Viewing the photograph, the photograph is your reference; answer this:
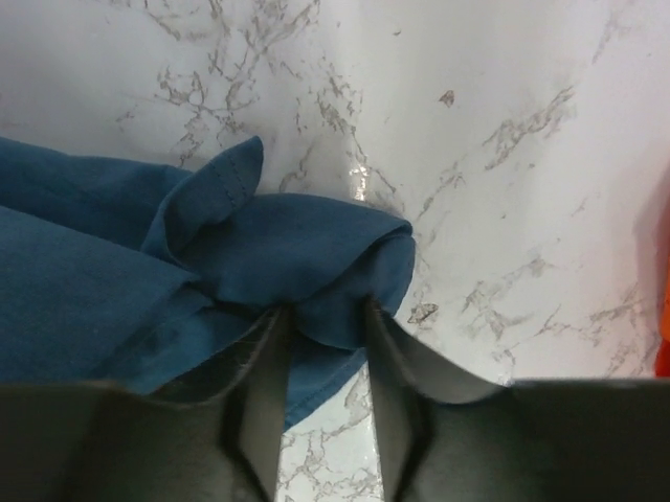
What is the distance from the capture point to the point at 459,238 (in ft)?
0.517

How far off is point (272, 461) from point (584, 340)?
148 millimetres

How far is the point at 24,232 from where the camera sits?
0.365 feet

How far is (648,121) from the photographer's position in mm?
151

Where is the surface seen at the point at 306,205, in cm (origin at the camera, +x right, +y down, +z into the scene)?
(-0.9, -1.6, 14.1)

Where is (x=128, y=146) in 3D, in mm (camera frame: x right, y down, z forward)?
(-68, -35, 134)

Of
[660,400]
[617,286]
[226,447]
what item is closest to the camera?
[660,400]

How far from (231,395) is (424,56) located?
0.399ft

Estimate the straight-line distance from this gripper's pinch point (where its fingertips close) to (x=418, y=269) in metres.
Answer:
0.039

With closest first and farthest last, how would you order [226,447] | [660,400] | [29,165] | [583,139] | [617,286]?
[660,400]
[226,447]
[29,165]
[583,139]
[617,286]

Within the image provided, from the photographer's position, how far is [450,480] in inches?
2.24

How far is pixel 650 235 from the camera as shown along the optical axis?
0.166m

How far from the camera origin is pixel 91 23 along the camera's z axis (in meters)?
0.123

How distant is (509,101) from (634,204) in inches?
2.74

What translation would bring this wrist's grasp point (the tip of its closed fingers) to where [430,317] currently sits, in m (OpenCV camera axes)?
(0.042, 0.006, 0.018)

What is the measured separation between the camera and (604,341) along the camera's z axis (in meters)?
0.181

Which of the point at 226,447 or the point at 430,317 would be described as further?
the point at 430,317

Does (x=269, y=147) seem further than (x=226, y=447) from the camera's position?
Yes

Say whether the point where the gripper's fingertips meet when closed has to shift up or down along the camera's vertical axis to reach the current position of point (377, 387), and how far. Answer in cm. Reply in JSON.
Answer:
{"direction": "down", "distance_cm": 1.9}

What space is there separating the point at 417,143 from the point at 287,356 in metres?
0.086

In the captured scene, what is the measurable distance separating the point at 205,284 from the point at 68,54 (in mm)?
82

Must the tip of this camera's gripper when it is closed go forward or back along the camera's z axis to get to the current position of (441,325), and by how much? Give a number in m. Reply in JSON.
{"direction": "forward", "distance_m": 0.020}

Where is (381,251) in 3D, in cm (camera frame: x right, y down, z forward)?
(1.7, 0.0, 14.4)

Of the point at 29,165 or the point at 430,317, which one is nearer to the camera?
the point at 29,165

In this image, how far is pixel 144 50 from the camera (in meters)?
0.126

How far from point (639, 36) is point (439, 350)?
13.6 cm

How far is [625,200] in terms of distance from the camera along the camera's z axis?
160 mm
